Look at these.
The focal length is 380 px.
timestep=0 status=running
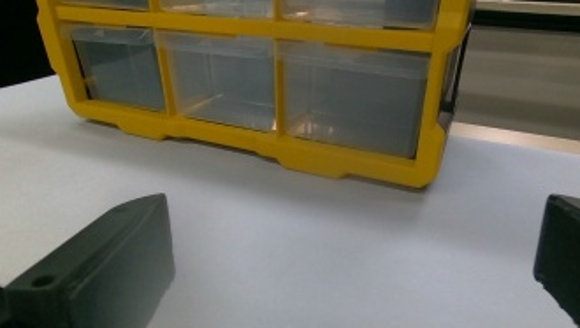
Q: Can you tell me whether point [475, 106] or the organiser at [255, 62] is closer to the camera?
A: The organiser at [255, 62].
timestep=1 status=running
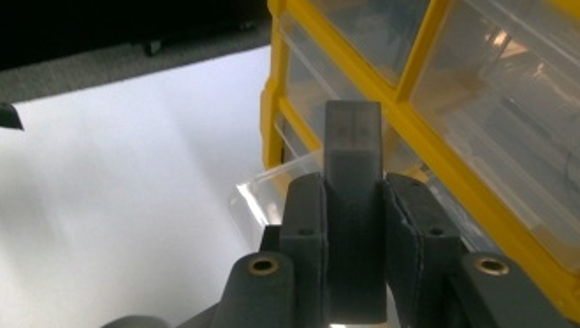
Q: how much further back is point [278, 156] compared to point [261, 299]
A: Approximately 13.6 inches.
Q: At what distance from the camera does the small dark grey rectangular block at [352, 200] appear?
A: Approximately 3.9 inches.
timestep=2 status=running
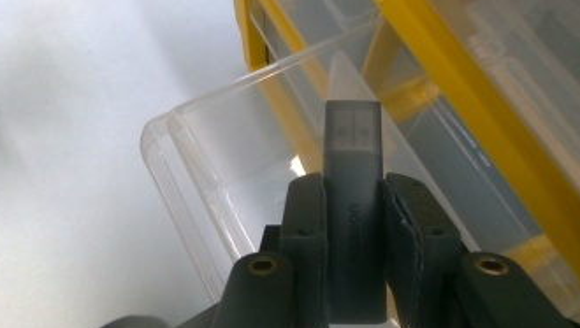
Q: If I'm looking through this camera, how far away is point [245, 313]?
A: Approximately 2.3 inches.
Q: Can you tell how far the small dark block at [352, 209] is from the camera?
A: Approximately 3.9 inches.
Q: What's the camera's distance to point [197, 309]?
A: Approximately 11.4 inches.
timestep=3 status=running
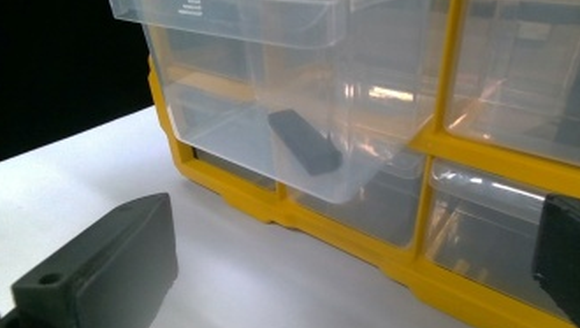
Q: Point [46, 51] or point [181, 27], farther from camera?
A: Point [46, 51].
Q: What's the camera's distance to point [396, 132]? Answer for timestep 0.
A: Approximately 11.5 inches.
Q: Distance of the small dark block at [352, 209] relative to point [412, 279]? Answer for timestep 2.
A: Approximately 1.1 inches.
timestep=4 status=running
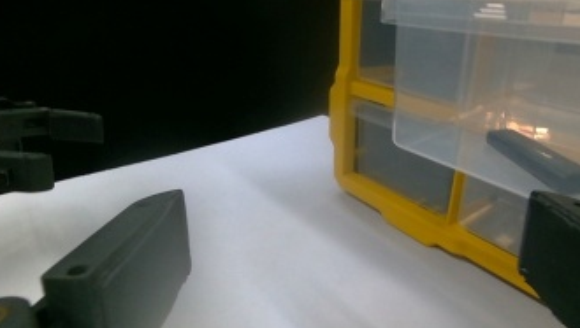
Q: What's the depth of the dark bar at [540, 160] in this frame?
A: Approximately 6.0 inches.
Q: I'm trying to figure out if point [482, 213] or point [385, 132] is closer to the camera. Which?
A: Point [482, 213].
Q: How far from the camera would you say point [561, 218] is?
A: Approximately 3.1 inches.
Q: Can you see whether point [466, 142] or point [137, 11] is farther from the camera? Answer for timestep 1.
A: Point [137, 11].
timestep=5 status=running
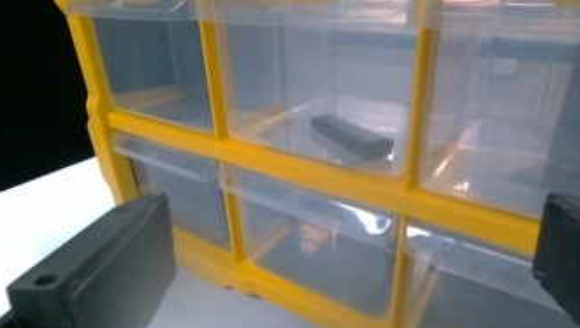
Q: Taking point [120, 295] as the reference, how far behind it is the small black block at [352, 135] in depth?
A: Approximately 4.3 inches.
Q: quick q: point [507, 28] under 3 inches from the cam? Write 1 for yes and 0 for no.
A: 0
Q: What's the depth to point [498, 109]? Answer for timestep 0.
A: Approximately 51.6 inches.
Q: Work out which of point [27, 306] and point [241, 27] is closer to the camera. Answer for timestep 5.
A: Point [27, 306].
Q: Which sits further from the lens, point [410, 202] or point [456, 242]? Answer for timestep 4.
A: Point [410, 202].
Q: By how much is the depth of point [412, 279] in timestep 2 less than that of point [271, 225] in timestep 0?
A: 7.4 inches.
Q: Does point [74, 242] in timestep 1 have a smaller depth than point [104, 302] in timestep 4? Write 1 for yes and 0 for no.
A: 0
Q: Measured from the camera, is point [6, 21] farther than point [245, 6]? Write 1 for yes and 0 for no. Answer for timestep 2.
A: 1
